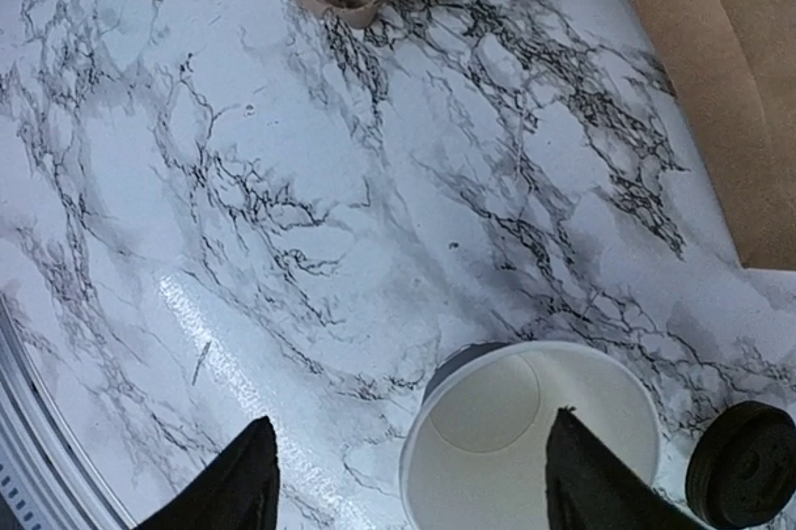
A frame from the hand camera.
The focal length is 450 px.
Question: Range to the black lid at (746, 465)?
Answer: Depth: 0.194m.

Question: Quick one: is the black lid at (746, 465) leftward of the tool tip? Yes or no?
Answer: No.

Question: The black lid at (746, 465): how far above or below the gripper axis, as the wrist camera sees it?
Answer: That's 0.138m down, gripper frame.

